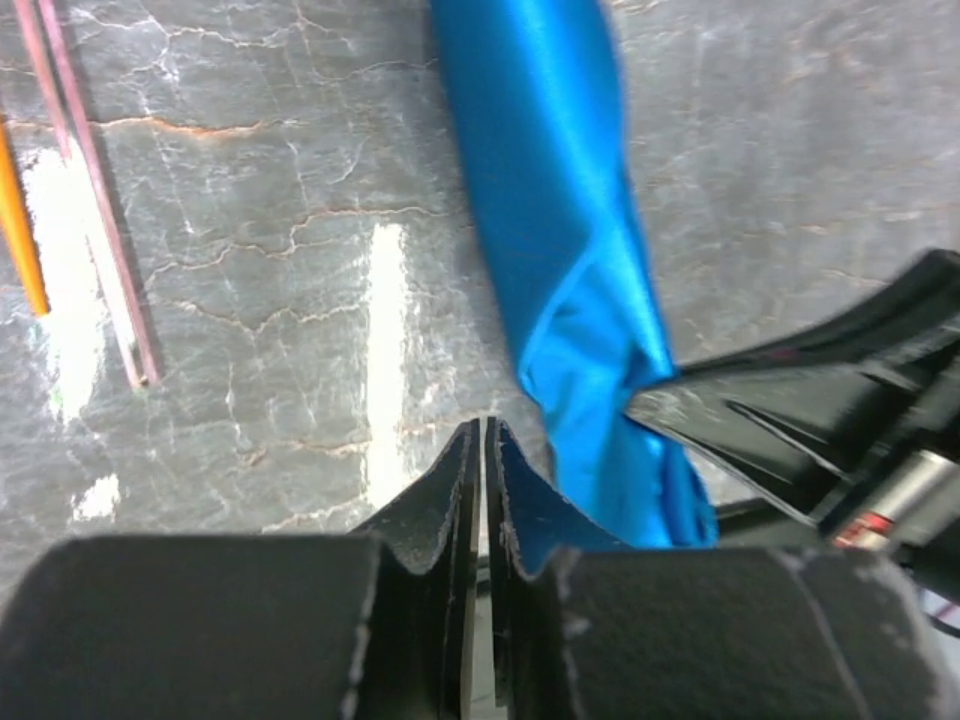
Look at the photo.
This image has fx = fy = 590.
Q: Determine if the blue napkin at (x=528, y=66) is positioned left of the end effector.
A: no
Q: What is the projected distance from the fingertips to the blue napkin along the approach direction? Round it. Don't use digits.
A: four inches
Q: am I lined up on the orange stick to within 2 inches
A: no
